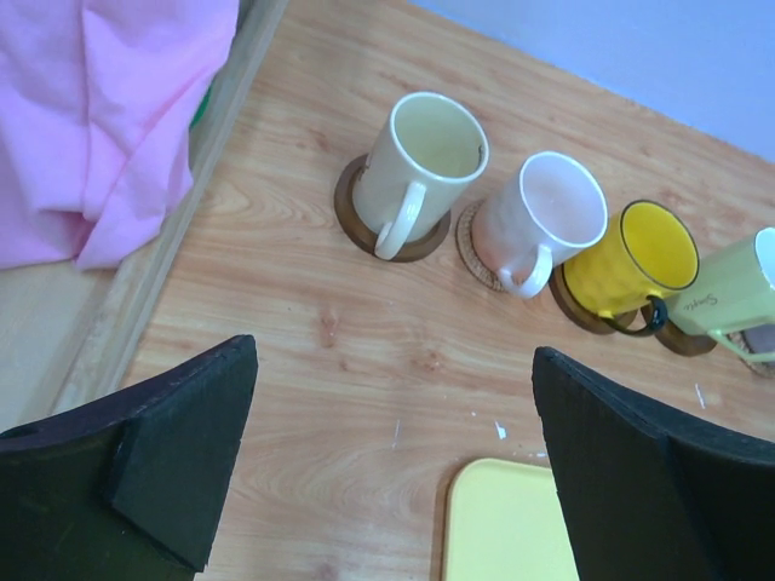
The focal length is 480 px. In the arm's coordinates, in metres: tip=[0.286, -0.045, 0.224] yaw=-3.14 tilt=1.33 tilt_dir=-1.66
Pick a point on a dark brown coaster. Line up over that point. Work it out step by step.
Dark brown coaster: pixel (365, 239)
Where the gripper would land: (287, 442)
Offset right in the image ≈ 0.043 m
Offset up in the image ≈ 0.168 m
Image right, in the arm's axes = (cos(yaw), sin(yaw)) = (cos(-3.14), sin(-3.14)) = (-1.000, -0.002)
Image up, in the arm's axes = (-sin(yaw), cos(yaw)) = (0.002, -1.000)
Move = offset right * image right + offset up * image up = 0.043 * (-1.000, -0.002) + 0.168 * (0.002, -1.000) = (-0.043, -0.168) m
Goal = tip + move = (0.286, -0.045) + (-0.043, -0.168) = (0.243, -0.213) m
Distance to move = sqrt((-0.043)^2 + (-0.168)^2) = 0.173 m
Already lined up (within 0.02 m)? 0.173 >= 0.02, so no
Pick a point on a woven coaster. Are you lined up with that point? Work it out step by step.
Woven coaster: pixel (475, 265)
Where the gripper would land: (287, 442)
Offset right in the image ≈ 0.152 m
Offset up in the image ≈ 0.169 m
Image right, in the arm's axes = (cos(yaw), sin(yaw)) = (cos(-3.14), sin(-3.14)) = (-1.000, -0.002)
Image up, in the arm's axes = (-sin(yaw), cos(yaw)) = (0.002, -1.000)
Move = offset right * image right + offset up * image up = 0.152 * (-1.000, -0.002) + 0.169 * (0.002, -1.000) = (-0.152, -0.169) m
Goal = tip + move = (0.286, -0.045) + (-0.152, -0.169) = (0.134, -0.214) m
Distance to move = sqrt((-0.152)^2 + (-0.169)^2) = 0.227 m
Lined up (within 0.02 m)? 0.227 >= 0.02, so no
